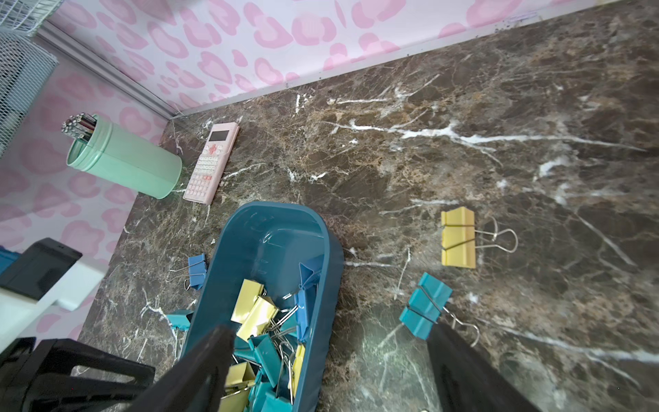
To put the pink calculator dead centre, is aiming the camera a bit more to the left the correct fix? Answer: Yes.
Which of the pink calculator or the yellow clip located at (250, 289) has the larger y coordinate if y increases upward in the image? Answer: The pink calculator.
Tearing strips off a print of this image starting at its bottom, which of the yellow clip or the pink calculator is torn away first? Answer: The yellow clip.
